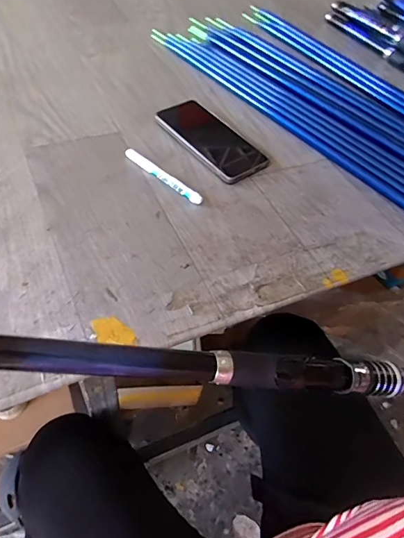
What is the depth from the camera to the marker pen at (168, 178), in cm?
49.8
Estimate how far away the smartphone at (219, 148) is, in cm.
54.9
